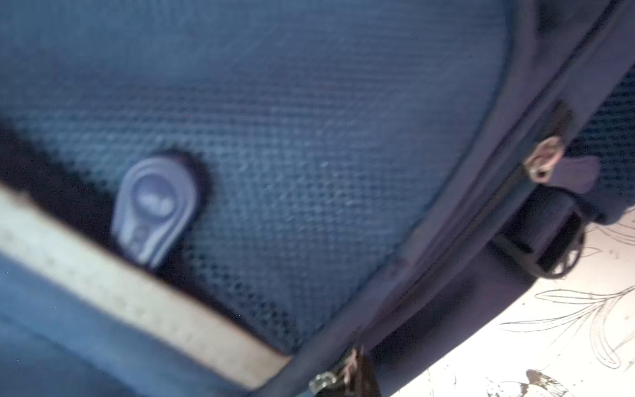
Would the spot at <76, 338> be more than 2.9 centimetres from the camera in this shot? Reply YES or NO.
YES
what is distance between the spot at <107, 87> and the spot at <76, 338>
4.3 centimetres
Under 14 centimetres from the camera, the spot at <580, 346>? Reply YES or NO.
NO
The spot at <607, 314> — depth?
17.0 centimetres
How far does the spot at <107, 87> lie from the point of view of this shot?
5.4 centimetres
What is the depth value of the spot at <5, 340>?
6.0 centimetres
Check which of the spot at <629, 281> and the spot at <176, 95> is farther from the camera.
the spot at <629, 281>
